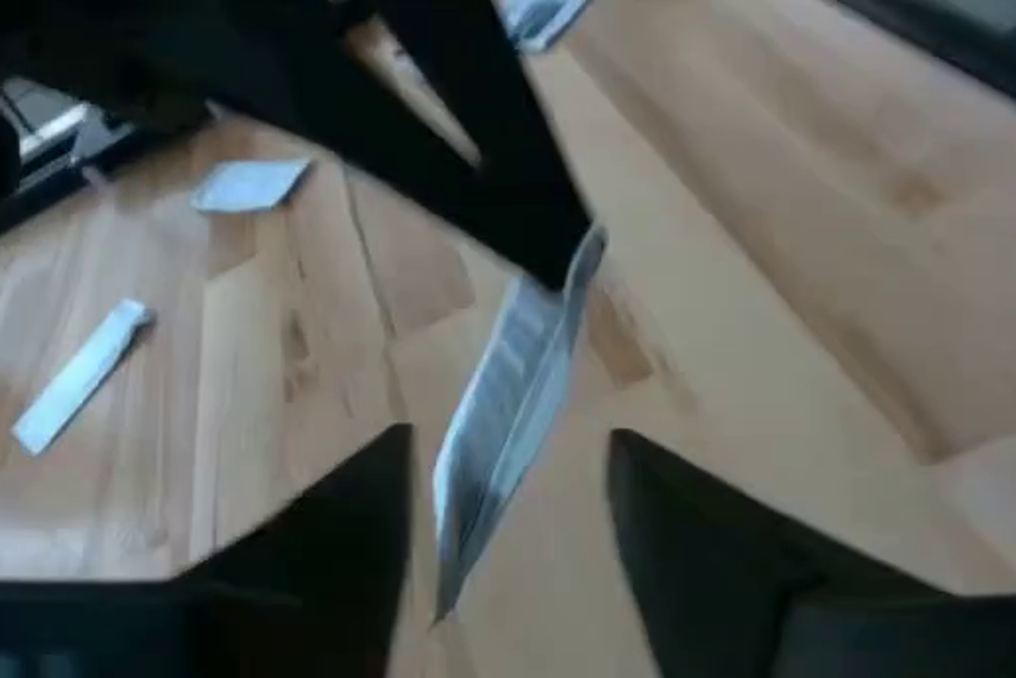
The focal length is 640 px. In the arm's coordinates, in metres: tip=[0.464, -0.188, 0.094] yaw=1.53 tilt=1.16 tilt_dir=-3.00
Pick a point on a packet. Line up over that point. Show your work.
Packet: at (511, 419)
Going straight down, the gripper lands at: (621, 626)
Offset right in the image ≈ 0.005 m (as if seen from straight overhead; perspective puts the point's pixel left of the landing spot)
Offset up in the image ≈ -0.009 m (as if seen from straight overhead; perspective puts the point's pixel above the landing spot)
Image right, in the arm's axes = (cos(yaw), sin(yaw)) = (cos(1.53), sin(1.53)) = (0.041, 0.999)
Image up, in the arm's axes = (-sin(yaw), cos(yaw)) = (-0.999, 0.041)
Move = offset right × image right + offset up × image up = 0.005 × (0.041, 0.999) + (-0.009) × (-0.999, 0.041) = (0.009, 0.005) m
Target = tip + move = (0.464, -0.188) + (0.009, 0.005) = (0.473, -0.183) m
Length of the move = √(0.009² + 0.005²) = 0.010 m
Lined up to begin with (within 0.02 m)? 0.010 < 0.02, so yes
